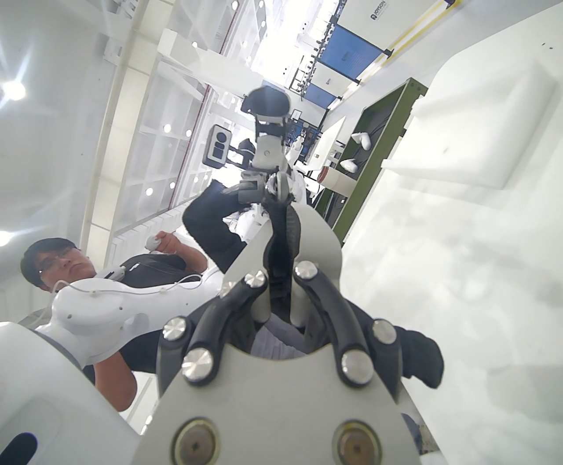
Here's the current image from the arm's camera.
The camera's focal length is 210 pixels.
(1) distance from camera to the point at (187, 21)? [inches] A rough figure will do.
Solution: Approx. 157 inches
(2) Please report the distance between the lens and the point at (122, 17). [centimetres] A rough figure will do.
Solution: Approx. 319 centimetres
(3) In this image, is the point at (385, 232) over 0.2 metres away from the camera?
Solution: Yes
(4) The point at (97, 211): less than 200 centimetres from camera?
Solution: No
